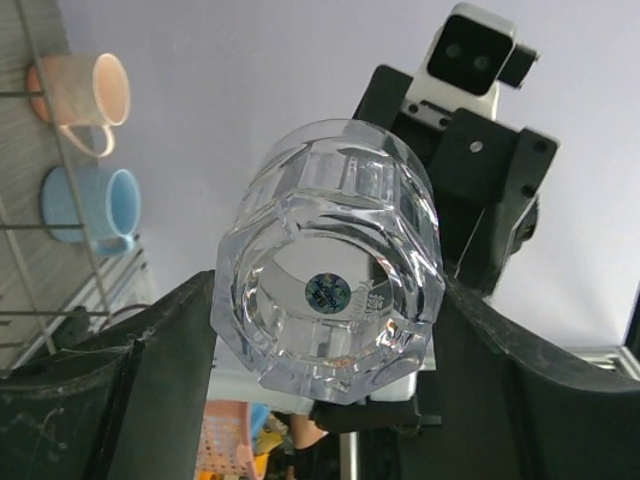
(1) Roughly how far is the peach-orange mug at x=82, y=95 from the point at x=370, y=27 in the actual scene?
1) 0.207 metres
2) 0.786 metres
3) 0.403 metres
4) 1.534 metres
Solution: 3
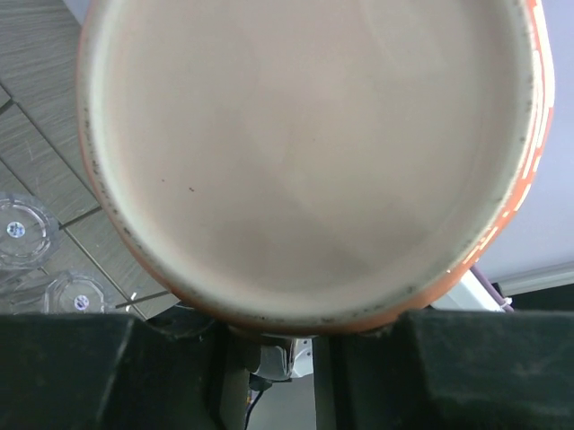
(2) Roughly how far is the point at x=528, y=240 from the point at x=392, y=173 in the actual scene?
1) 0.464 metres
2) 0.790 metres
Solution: 2
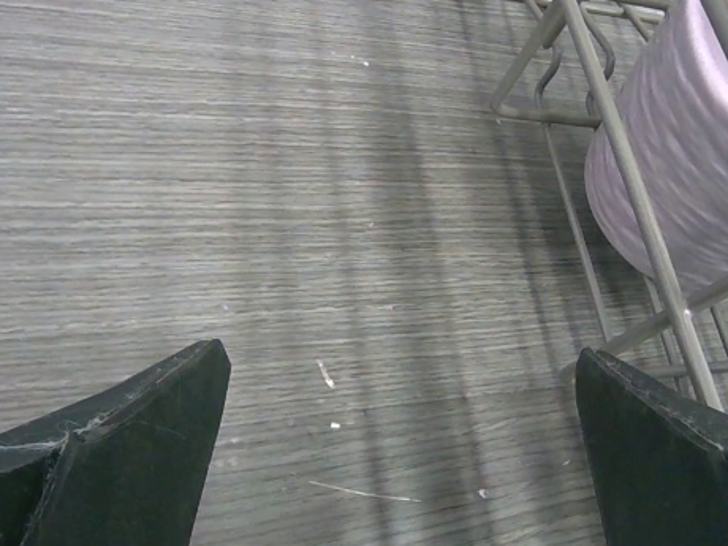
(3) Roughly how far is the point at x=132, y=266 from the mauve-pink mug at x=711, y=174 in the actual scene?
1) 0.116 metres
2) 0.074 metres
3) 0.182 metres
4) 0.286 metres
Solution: 3
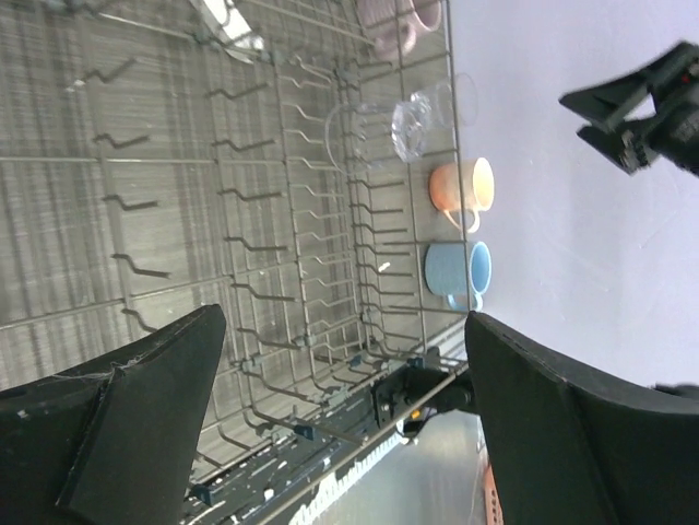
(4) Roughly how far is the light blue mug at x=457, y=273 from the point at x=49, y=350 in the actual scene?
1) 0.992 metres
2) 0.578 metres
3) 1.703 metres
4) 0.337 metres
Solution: 2
